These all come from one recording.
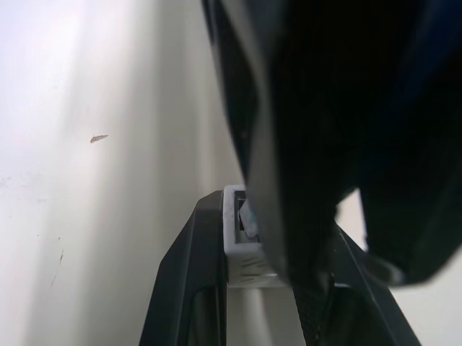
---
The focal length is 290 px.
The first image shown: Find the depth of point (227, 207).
7.7 centimetres
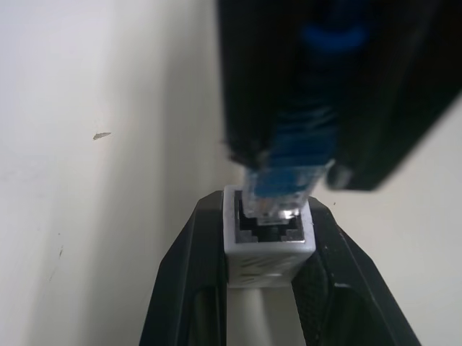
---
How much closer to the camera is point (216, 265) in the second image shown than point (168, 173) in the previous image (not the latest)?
5.1 centimetres
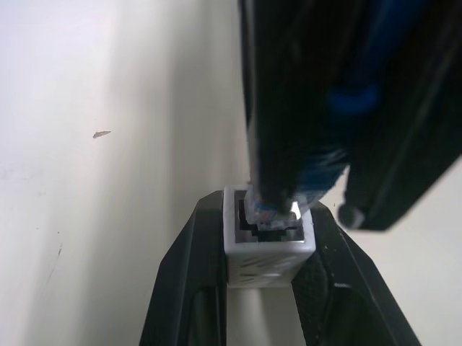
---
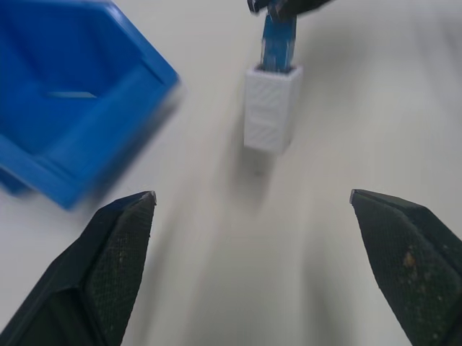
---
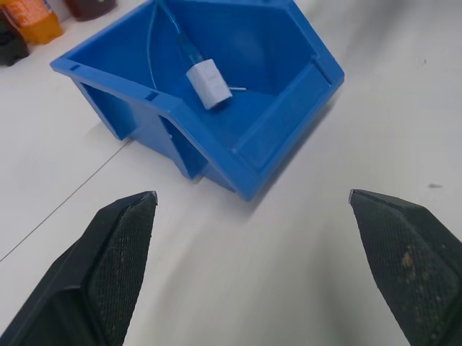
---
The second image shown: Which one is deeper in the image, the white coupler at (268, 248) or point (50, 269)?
point (50, 269)
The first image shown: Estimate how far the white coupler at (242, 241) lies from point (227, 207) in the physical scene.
1.0 centimetres
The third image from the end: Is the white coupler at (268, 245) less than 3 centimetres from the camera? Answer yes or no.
no
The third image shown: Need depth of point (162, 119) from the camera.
12.3 centimetres
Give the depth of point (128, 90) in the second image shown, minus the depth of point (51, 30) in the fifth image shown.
-40.4 centimetres
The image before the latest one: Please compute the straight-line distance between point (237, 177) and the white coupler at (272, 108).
6.2 centimetres
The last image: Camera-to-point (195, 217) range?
19.3 centimetres
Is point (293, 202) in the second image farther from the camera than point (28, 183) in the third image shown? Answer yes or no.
no
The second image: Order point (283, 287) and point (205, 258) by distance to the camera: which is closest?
point (205, 258)
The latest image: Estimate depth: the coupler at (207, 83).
24.3 centimetres
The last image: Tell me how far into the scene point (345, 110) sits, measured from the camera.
22.4 centimetres
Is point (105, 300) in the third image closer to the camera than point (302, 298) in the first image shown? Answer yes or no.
no
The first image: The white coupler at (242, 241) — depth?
7.2 centimetres
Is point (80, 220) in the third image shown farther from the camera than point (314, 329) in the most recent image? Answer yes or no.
no
